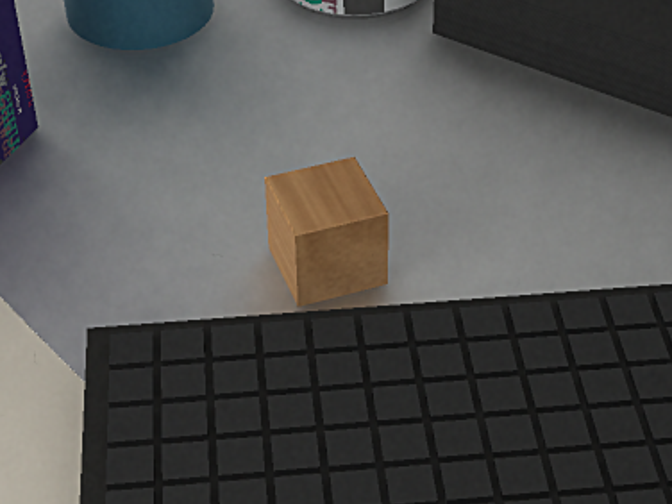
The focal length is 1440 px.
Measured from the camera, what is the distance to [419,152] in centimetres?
65.2

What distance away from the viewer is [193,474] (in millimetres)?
491

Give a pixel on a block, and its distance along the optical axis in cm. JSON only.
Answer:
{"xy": [606, 25], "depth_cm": 66.4}

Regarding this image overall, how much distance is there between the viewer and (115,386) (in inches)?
20.55

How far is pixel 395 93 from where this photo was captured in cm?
68.6

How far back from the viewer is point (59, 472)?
515 millimetres

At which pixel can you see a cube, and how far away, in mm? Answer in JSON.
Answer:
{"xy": [327, 231], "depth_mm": 556}

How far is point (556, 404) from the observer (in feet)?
1.68
